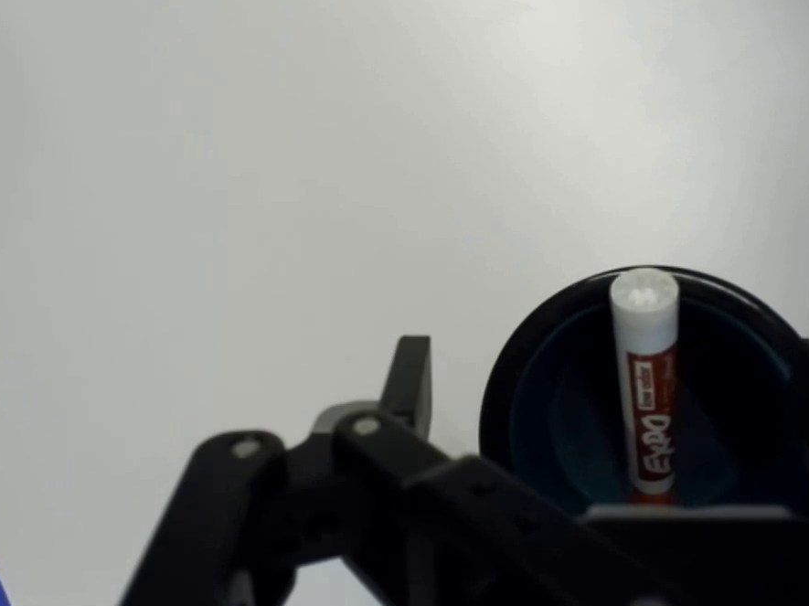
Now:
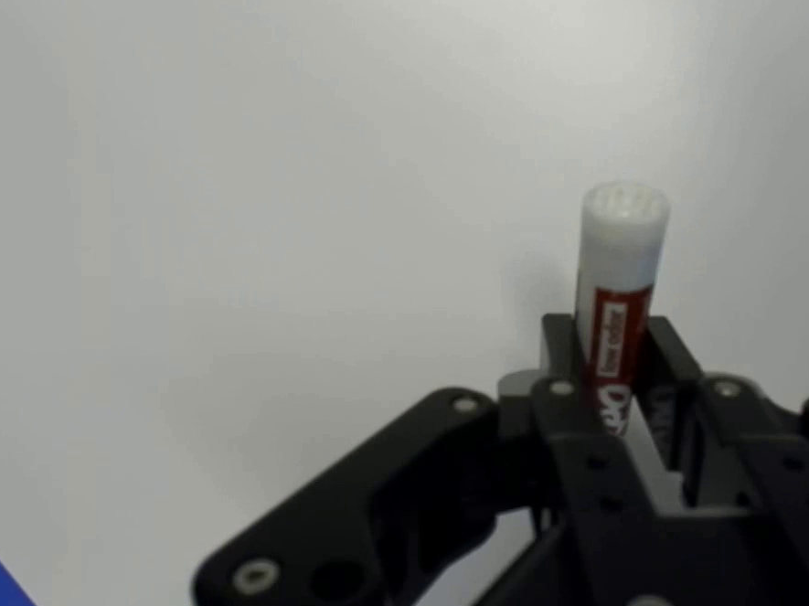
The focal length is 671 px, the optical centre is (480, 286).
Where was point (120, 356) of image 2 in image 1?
[42, 289]
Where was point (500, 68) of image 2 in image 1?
[310, 123]
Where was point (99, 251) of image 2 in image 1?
[44, 219]
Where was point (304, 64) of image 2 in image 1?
[191, 111]
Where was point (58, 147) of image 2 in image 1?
[35, 150]
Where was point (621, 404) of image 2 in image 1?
on the gripper
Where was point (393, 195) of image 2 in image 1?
[230, 201]
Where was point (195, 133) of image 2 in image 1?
[117, 149]
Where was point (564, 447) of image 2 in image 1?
on the gripper
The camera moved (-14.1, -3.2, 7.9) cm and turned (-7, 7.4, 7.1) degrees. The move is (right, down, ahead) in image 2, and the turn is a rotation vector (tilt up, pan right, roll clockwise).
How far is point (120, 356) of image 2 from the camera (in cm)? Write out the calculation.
Same point in image 1: (42, 289)
Lens distortion: small
Corrected for the turn = (42, 289) rotated by (7, -7.4, -7.1) degrees = (-96, 269)
Disparity in x = -96 - 120 = -216 px
Pixels from centre = -96 - 480 = -576 px
Depth = (focal length · move right - pixels from centre · move ahead) / disparity = (671 · (-14.1) - (-576) · 7.9) / (-216) = (-9461.1 - (-4550.4)) / (-216) = -4910.7 / (-216) = 22.7 cm
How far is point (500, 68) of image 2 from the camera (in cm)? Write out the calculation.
Same point in image 1: (310, 123)
Lens distortion: small
Corrected for the turn = (310, 123) rotated by (7, -7.4, -7.1) degrees = (180, 54)
Disparity in x = 180 - 500 = -320 px
Pixels from centre = 180 - 480 = -300 px
Depth = (focal length · move right - pixels from centre · move ahead) / disparity = (671 · (-14.1) - (-300) · 7.9) / (-320) = (-9461.1 - (-2370)) / (-320) = -7091.1 / (-320) = 22.2 cm
